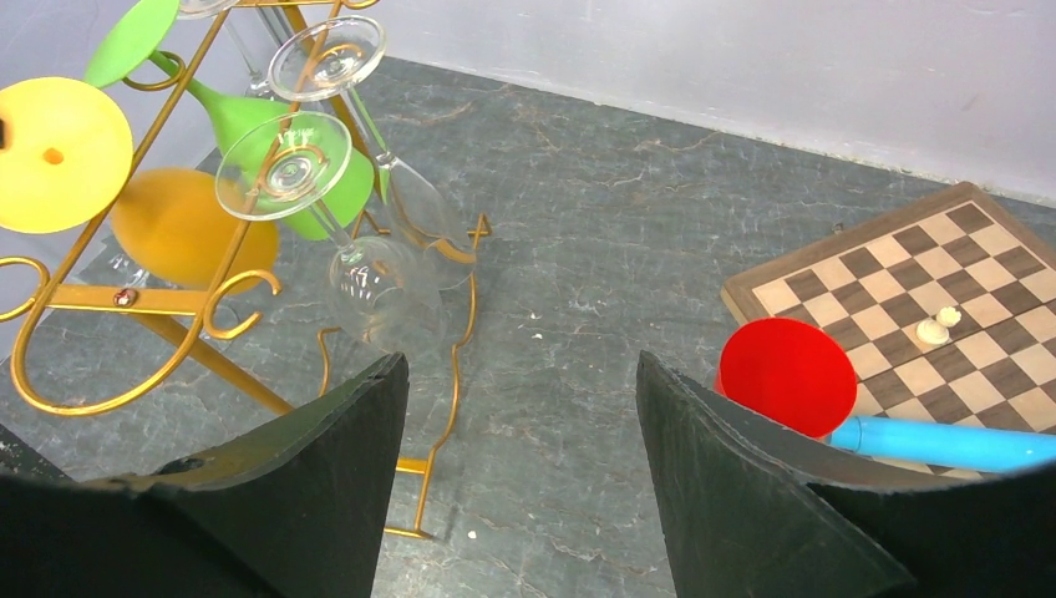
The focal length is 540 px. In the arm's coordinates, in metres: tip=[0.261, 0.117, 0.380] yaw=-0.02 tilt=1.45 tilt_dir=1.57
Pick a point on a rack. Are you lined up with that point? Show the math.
Rack: at (148, 305)
Going straight down, the gripper lands at: (588, 551)
Gap right in the image ~ -0.171 m
Gap up in the image ~ 0.058 m
Image right, in the arm's axes = (cos(yaw), sin(yaw)) = (cos(-0.02), sin(-0.02)) = (1.000, -0.020)
Image up, in the arm's axes = (-sin(yaw), cos(yaw)) = (0.020, 1.000)
Move = gap right * image right + gap up * image up = -0.171 * (1.000, -0.020) + 0.058 * (0.020, 1.000) = (-0.170, 0.061) m
Goal = tip + move = (0.261, 0.117) + (-0.170, 0.061) = (0.091, 0.178) m
Length of the move = sqrt((-0.170)**2 + 0.061**2) = 0.181 m
Lined up (within 0.02 m)? 0.181 >= 0.02, so no
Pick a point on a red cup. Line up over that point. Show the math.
Red cup: at (786, 370)
Going straight down, the gripper lands at: (588, 551)
Gap right in the image ~ 0.151 m
Gap up in the image ~ 0.095 m
Image right, in the arm's axes = (cos(yaw), sin(yaw)) = (cos(-0.02), sin(-0.02)) = (1.000, -0.020)
Image up, in the arm's axes = (-sin(yaw), cos(yaw)) = (0.020, 1.000)
Move = gap right * image right + gap up * image up = 0.151 * (1.000, -0.020) + 0.095 * (0.020, 1.000) = (0.153, 0.092) m
Goal = tip + move = (0.261, 0.117) + (0.153, 0.092) = (0.414, 0.209) m
Length of the move = sqrt(0.153**2 + 0.092**2) = 0.179 m
Lined up before moving (within 0.02 m)? 0.179 >= 0.02, so no
